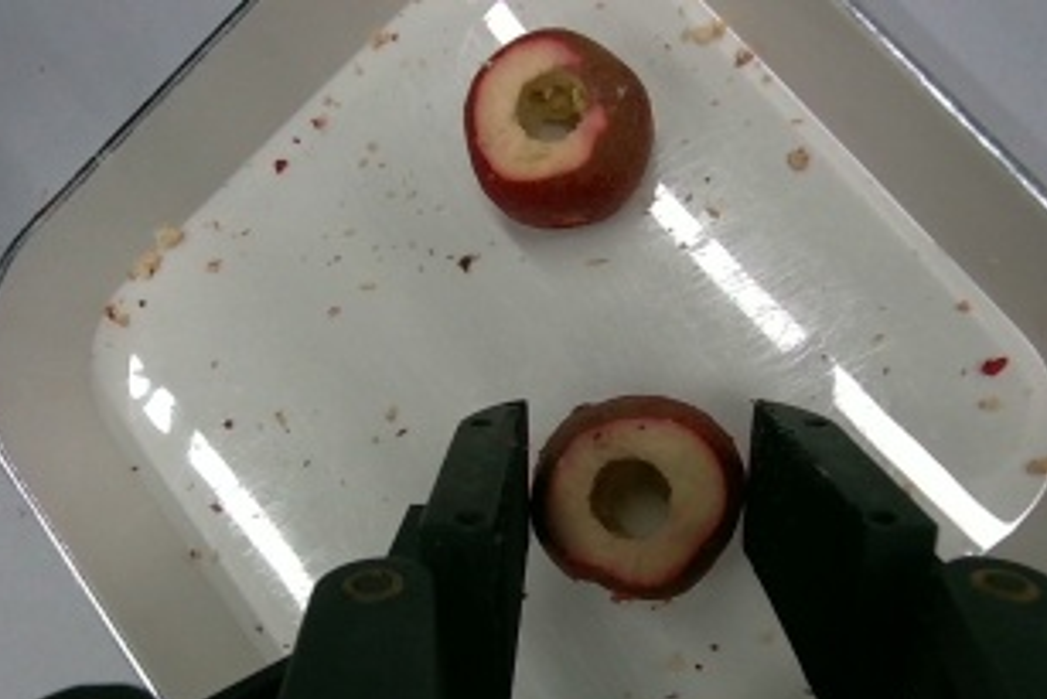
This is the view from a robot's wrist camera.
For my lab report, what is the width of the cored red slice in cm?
Roughly 2.4 cm
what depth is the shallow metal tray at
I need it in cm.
Roughly 13.7 cm
